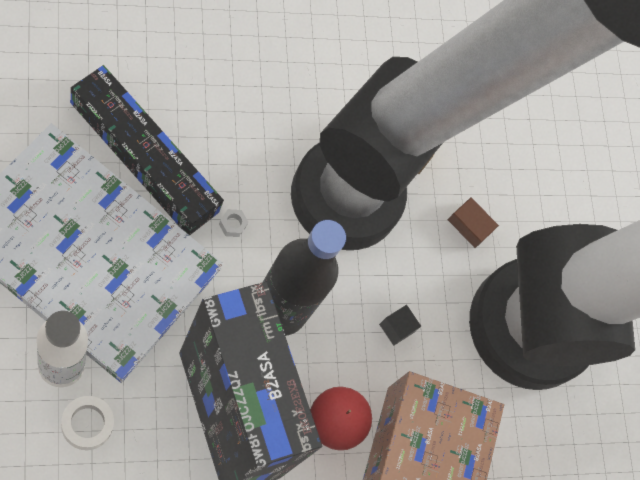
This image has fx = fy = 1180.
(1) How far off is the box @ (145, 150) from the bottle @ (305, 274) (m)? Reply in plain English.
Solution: Between the bottle @ (305, 274) and the box @ (145, 150), the distance is 0.253 m.
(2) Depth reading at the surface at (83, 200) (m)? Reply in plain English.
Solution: The surface at (83, 200) sits 1.199 m from the camera.
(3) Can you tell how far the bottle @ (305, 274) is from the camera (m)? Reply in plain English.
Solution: In this image, the depth of the bottle @ (305, 274) is roughly 1.062 m.
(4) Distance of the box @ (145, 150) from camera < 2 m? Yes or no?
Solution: yes
